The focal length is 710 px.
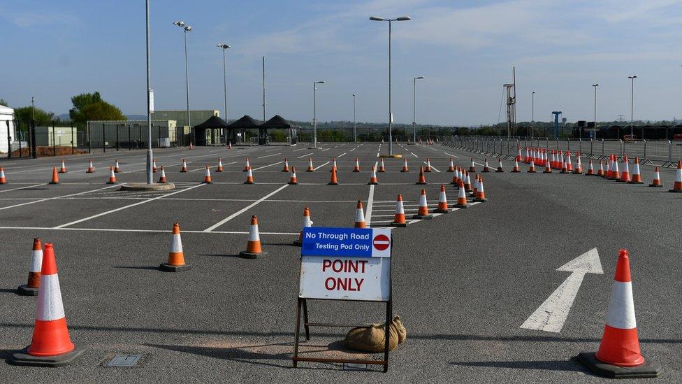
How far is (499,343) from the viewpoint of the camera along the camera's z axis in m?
5.81

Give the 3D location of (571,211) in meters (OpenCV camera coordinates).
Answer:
(4.90, 0.42, 15.02)

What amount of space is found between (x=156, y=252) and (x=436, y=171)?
21316 millimetres

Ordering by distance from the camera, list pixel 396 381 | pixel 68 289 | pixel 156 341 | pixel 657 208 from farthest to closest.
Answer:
pixel 657 208
pixel 68 289
pixel 156 341
pixel 396 381

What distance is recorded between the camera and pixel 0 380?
16.3 ft

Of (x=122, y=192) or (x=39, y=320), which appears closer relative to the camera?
(x=39, y=320)

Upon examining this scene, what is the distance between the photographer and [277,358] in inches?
214

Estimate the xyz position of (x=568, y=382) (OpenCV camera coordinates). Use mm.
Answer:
(1584, 1329, 4922)

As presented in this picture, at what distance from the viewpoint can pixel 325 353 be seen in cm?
557

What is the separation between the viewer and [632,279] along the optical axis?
8234mm

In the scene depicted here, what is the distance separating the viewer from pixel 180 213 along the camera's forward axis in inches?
594

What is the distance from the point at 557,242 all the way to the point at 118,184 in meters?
16.2

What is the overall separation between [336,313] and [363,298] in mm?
1330

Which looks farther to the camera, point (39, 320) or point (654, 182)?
point (654, 182)

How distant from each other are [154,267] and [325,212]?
6.60 metres

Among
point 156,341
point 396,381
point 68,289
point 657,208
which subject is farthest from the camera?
point 657,208

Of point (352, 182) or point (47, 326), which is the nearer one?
point (47, 326)

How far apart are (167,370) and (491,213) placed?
10.7 meters

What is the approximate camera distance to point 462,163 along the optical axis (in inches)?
1455

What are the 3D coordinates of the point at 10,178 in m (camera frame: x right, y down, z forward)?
(-12.16, -0.49, 25.97)

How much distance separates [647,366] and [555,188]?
1637cm

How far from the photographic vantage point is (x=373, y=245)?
5.50 metres

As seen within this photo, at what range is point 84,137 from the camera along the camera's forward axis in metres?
76.2
